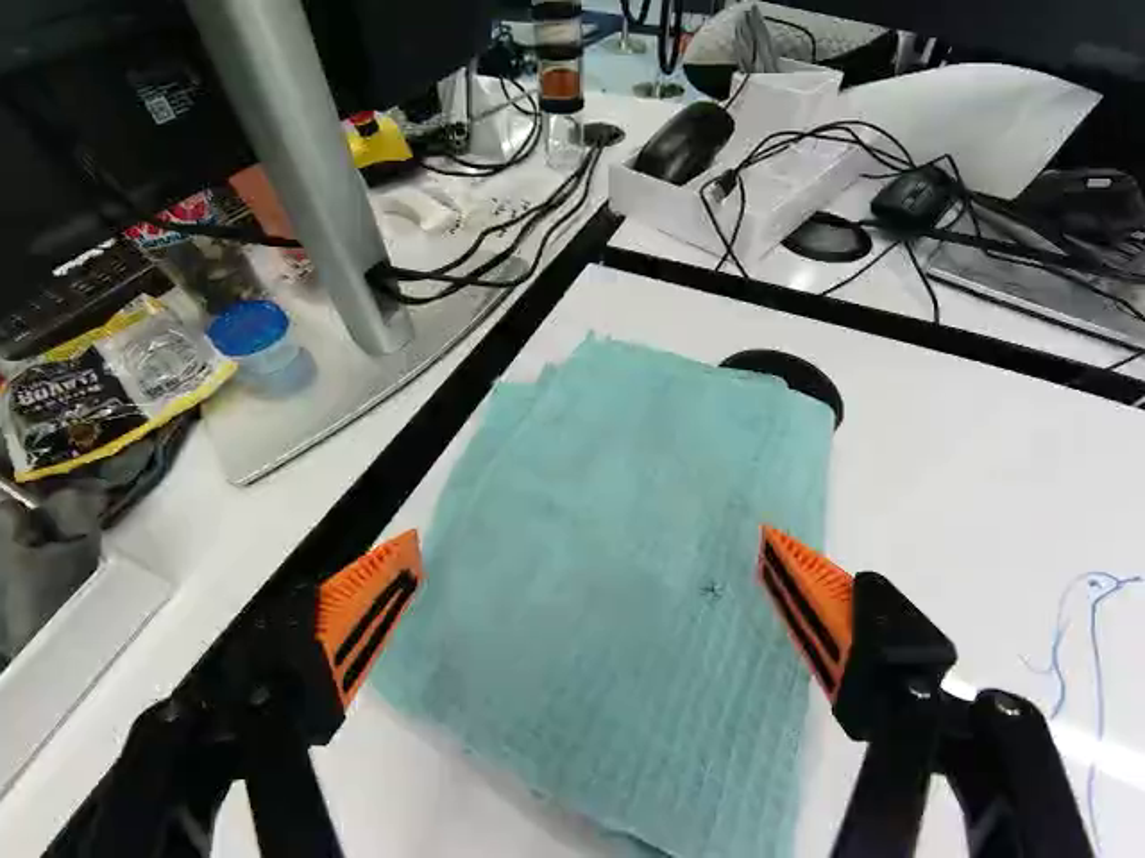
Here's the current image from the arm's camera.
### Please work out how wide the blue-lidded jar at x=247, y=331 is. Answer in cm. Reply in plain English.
The physical width of the blue-lidded jar at x=247, y=331 comes out to 4.8 centimetres.

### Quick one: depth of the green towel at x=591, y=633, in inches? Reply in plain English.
Measured from the camera, the green towel at x=591, y=633 is 7.4 inches away.

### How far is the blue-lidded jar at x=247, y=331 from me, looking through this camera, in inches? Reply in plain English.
The blue-lidded jar at x=247, y=331 appears at a camera distance of 13.6 inches.

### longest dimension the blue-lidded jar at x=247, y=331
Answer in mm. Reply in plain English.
Physically, the blue-lidded jar at x=247, y=331 is about 90 millimetres in length.

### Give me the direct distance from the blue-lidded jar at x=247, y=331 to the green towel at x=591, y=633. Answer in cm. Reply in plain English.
distance from the blue-lidded jar at x=247, y=331 to the green towel at x=591, y=633 is roughly 36.8 centimetres

